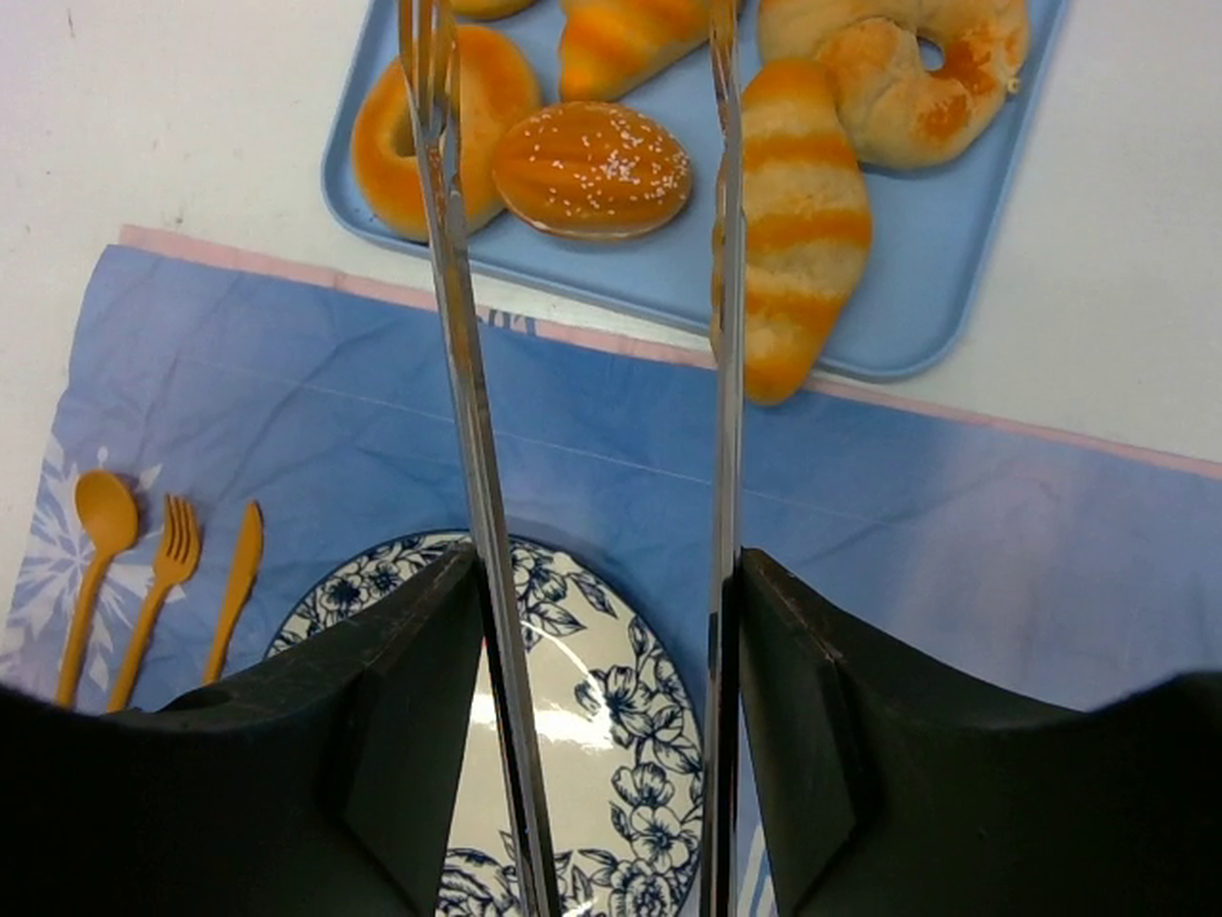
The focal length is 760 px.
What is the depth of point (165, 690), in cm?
38.1
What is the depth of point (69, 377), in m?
0.400
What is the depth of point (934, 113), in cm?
29.6
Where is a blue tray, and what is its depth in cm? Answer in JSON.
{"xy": [936, 289], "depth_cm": 31.9}
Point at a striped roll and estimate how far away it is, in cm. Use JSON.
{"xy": [804, 211], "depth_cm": 27.6}
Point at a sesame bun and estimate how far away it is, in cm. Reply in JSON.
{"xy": [594, 169], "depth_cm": 29.9}
